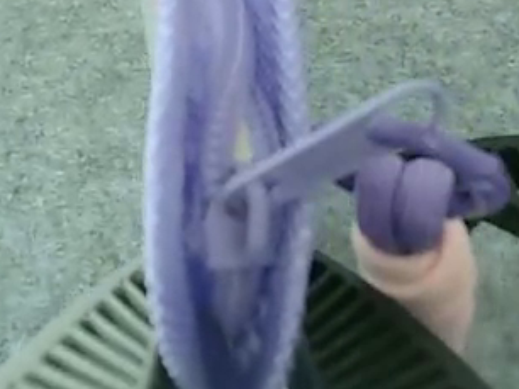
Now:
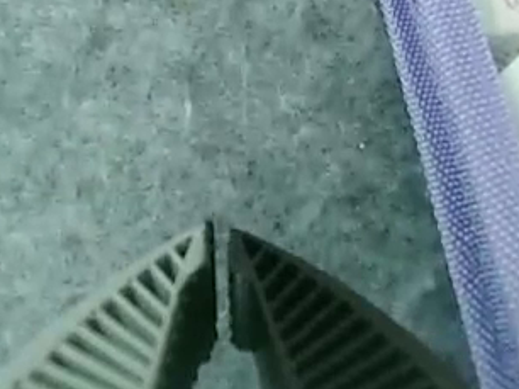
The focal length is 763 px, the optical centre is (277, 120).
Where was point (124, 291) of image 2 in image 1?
on the gripper
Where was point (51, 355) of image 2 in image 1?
on the gripper
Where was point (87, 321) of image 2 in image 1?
on the gripper
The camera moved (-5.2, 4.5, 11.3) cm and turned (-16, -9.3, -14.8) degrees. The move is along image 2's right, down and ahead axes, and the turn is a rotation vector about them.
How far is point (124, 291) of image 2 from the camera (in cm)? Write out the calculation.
Same point in image 1: it moves with the camera, so can't triangulate
Depth by eye ≈ 11.1 cm
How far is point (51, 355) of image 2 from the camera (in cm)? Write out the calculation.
Same point in image 1: it moves with the camera, so can't triangulate
Depth by eye ≈ 9.6 cm
